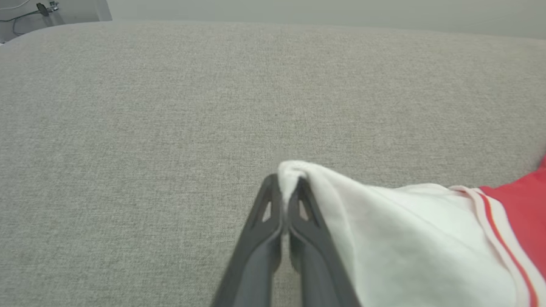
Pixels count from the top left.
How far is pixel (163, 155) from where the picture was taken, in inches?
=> 8.3 inches
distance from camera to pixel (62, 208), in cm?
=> 18.2 centimetres
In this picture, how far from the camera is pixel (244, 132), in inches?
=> 9.1 inches
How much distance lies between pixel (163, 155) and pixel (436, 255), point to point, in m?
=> 0.179 metres
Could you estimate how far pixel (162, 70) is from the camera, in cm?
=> 29.0 centimetres
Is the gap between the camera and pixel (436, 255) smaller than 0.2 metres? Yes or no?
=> Yes
